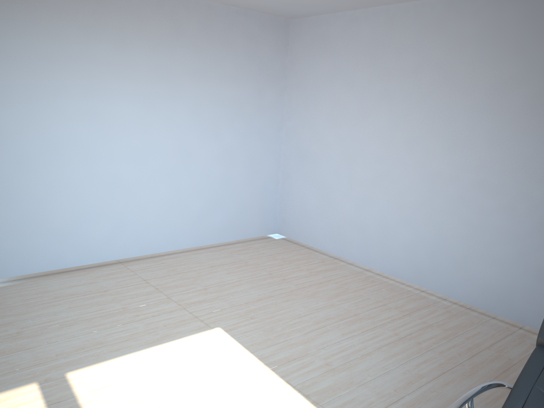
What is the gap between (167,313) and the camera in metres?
4.08

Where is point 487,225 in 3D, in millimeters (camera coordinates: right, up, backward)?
(2007, -200, -4378)

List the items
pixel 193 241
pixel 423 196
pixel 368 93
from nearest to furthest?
pixel 423 196, pixel 368 93, pixel 193 241

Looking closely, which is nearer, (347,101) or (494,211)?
(494,211)

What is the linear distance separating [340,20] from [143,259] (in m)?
3.60

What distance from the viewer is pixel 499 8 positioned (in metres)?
4.14

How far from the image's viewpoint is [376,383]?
3.23m

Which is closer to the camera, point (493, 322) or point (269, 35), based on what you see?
point (493, 322)

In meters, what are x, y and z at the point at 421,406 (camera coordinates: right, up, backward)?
(0.95, -1.29, -3.00)

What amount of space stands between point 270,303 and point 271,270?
36.0 inches

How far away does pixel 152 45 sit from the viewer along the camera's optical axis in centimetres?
503

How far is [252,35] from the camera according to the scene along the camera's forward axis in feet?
19.1

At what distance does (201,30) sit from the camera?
211 inches

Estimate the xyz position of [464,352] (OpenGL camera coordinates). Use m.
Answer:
(1.52, -1.17, -3.73)

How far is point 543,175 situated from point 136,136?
3.95 m

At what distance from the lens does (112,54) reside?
478 centimetres

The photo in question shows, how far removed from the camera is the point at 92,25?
4601 mm

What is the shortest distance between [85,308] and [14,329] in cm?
58

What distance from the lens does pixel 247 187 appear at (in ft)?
20.4

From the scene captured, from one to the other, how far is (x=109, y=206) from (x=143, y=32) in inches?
73.6

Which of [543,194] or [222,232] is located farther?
[222,232]

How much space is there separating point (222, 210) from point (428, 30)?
315 centimetres

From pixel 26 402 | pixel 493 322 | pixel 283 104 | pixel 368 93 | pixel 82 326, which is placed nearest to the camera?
pixel 26 402
